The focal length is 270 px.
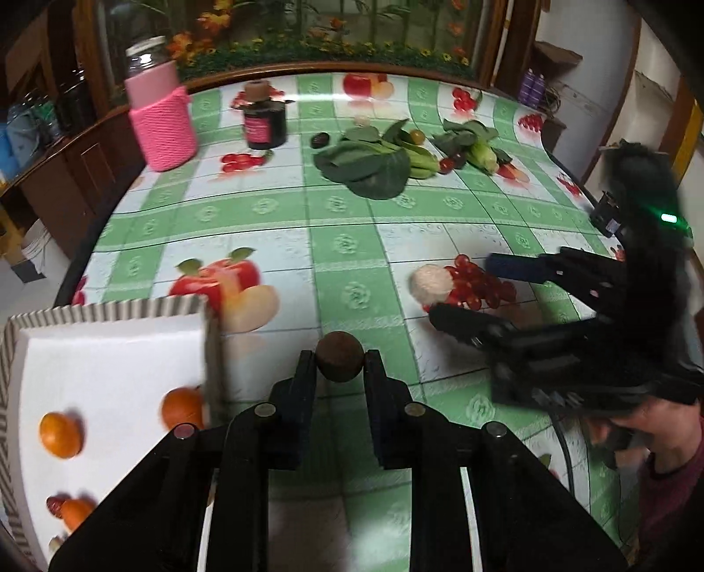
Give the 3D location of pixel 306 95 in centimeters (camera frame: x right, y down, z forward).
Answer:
(-5.5, -33.0, 37.5)

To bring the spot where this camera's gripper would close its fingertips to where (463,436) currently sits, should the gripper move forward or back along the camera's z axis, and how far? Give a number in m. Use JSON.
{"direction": "back", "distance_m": 0.065}

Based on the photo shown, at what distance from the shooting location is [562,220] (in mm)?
284

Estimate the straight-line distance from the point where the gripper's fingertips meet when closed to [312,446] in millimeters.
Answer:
57

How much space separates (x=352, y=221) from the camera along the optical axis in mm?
237

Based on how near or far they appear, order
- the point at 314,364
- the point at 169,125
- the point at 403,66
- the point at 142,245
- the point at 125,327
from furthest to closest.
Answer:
the point at 403,66
the point at 169,125
the point at 142,245
the point at 125,327
the point at 314,364

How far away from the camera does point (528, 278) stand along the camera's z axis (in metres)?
0.165

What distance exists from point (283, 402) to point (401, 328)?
0.381 feet

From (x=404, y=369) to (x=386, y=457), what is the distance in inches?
4.18

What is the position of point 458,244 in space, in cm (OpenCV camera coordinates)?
(10.9, -4.0, 22.9)

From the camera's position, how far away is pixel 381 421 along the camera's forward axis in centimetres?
7.3

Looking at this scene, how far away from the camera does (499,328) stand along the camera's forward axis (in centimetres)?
11.5

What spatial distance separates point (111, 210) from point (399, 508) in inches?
15.73

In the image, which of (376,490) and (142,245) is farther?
(142,245)

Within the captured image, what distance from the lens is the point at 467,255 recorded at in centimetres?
22.3

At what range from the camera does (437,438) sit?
60mm

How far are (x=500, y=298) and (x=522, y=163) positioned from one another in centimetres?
35.8

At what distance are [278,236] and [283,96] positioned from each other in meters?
0.324

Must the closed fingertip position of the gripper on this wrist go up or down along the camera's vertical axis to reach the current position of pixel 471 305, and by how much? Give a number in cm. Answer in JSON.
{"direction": "up", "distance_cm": 2.1}

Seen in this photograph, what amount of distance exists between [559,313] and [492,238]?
10.3 cm

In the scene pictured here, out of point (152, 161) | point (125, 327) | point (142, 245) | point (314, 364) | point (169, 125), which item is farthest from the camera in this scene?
point (152, 161)

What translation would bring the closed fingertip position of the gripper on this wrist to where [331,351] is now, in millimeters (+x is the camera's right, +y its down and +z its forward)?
(-3, -8, -17)

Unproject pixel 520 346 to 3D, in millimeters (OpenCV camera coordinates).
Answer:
(78, 25, 96)

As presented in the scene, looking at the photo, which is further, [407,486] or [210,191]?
[210,191]

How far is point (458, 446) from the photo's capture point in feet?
0.205

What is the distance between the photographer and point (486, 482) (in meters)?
0.048

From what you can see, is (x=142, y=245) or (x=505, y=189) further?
(x=505, y=189)
